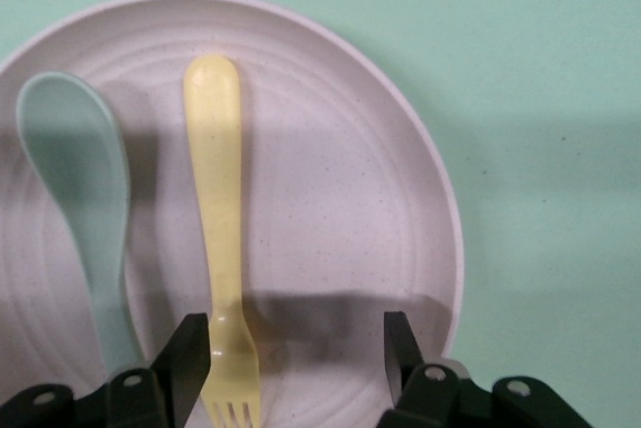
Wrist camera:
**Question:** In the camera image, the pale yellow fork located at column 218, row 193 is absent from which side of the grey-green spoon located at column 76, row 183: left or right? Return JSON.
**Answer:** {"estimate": "left"}

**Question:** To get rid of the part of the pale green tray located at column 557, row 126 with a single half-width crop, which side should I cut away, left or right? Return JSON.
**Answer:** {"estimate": "right"}

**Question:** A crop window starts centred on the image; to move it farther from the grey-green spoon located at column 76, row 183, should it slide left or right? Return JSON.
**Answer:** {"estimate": "right"}

